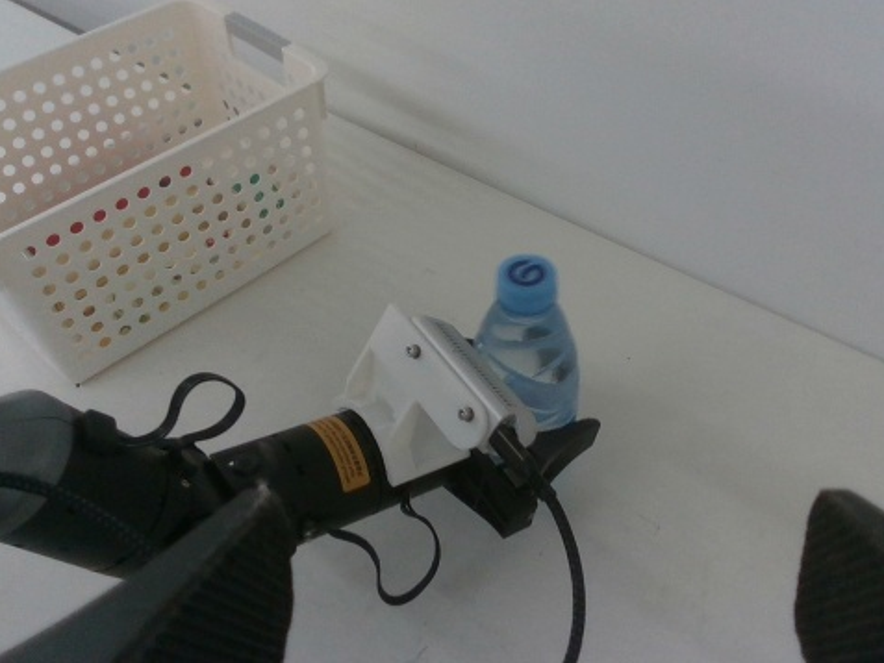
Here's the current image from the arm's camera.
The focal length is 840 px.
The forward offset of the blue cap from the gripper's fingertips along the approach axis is 12.0 inches.
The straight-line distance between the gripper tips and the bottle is 12.1 inches.
